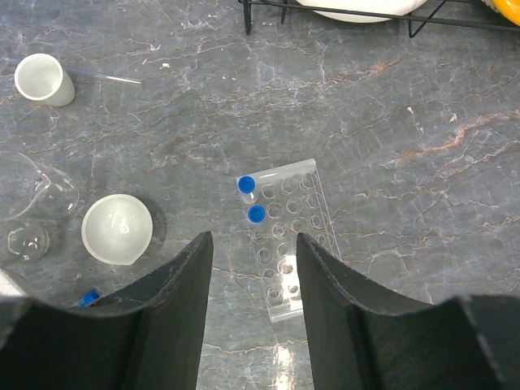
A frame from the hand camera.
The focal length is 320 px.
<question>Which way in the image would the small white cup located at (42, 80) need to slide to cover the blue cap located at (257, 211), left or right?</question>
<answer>Right.</answer>
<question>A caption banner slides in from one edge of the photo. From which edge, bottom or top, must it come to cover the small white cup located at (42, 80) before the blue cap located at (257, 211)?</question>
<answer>Top.</answer>
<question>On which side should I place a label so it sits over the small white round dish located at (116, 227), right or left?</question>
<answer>Left.</answer>
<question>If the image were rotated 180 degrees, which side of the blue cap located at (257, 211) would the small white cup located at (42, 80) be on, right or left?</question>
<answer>Right.</answer>
